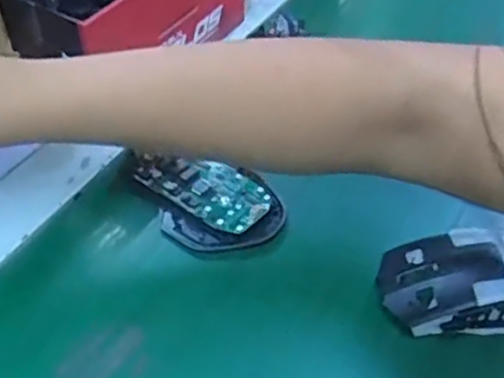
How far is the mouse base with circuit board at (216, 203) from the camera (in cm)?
43.3
